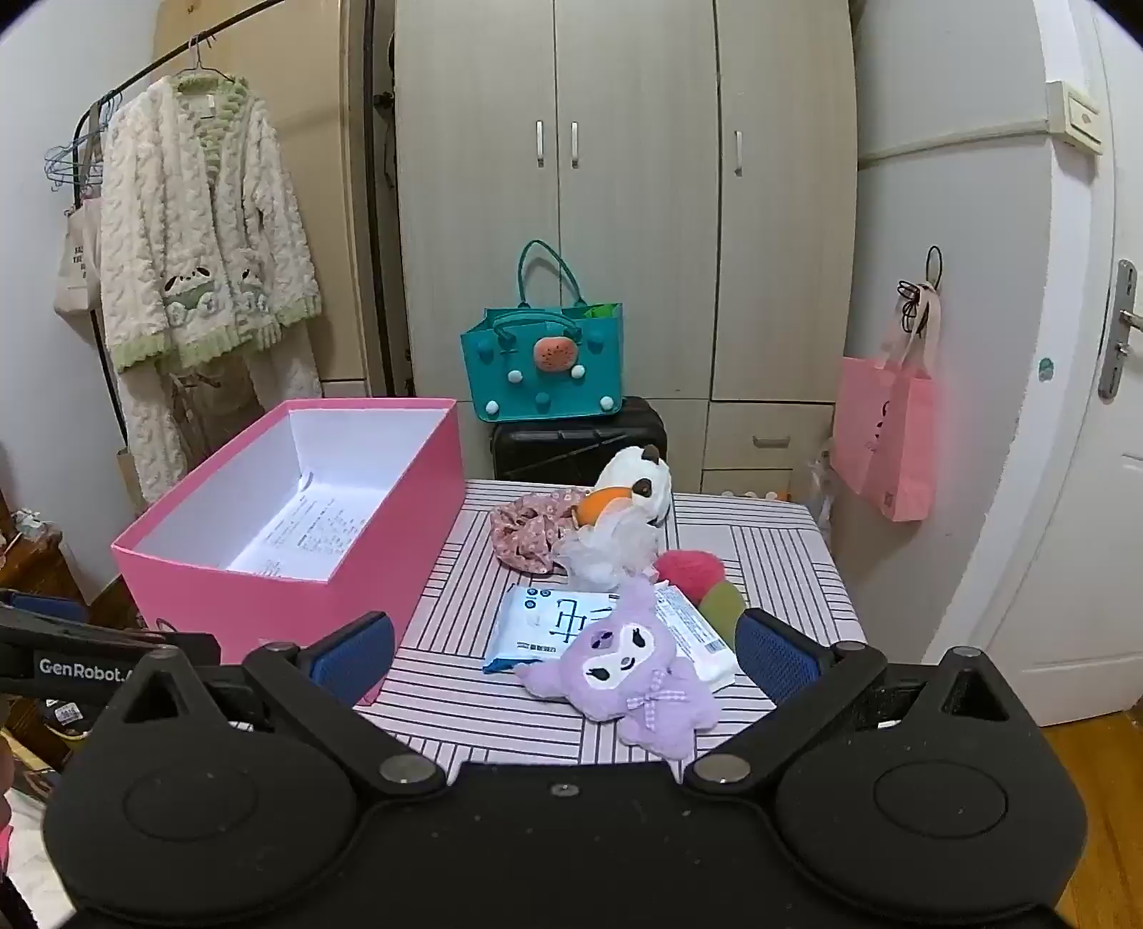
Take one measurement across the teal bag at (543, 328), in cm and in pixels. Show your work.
Real span ~ 30.4 cm
Edge pixels: (462, 334), (621, 324)
Apparent span = sqrt((621 - 462)**2 + (334 - 324)**2) = 159 px
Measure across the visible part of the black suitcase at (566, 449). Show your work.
Real span ~ 35.5 cm
Edge pixels: (493, 465), (665, 429)
Apparent span = sqrt((665 - 493)**2 + (465 - 429)**2) = 176 px
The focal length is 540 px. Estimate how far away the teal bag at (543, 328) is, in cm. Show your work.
Distance from the camera = focal length * real span / apparent span = 540 * 30.4 / 159 = 103.2 cm
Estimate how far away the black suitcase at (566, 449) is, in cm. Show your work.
Distance from the camera = focal length * real span / apparent span = 540 * 35.5 / 176 = 108.9 cm
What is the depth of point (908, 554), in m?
0.88
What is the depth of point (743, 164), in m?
0.96
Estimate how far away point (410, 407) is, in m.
0.52
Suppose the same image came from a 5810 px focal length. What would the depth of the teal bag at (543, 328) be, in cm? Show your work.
Distance from the camera = focal length * real span / apparent span = 5810 * 30.4 / 159 = 1110.8 cm
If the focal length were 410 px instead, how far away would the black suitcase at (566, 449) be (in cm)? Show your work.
Distance from the camera = focal length * real span / apparent span = 410 * 35.5 / 176 = 82.7 cm
